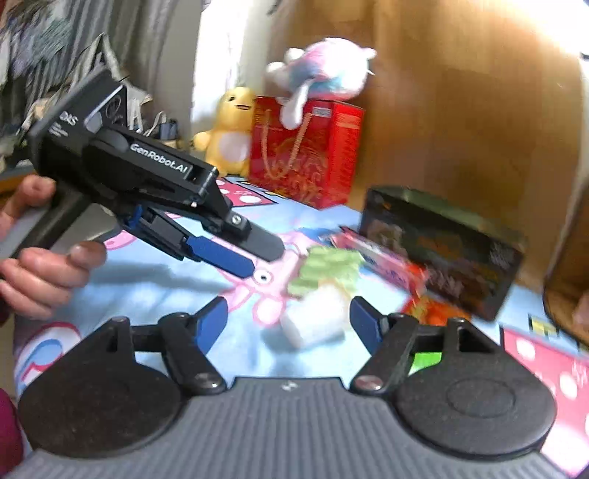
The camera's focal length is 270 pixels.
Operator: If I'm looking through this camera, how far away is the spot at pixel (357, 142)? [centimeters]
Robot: 50.3cm
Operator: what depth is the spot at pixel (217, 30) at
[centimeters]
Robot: 64.2cm
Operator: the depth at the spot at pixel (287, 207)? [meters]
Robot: 0.462m
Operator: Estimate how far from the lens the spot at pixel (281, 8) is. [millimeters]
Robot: 559mm
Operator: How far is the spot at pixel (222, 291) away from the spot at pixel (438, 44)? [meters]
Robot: 0.510m
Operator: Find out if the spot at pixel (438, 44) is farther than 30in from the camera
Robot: no
